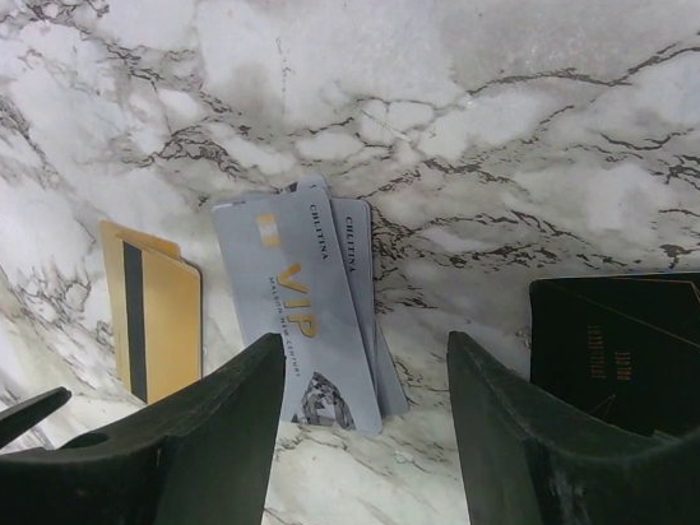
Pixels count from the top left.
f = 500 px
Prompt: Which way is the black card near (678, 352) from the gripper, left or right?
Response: Right.

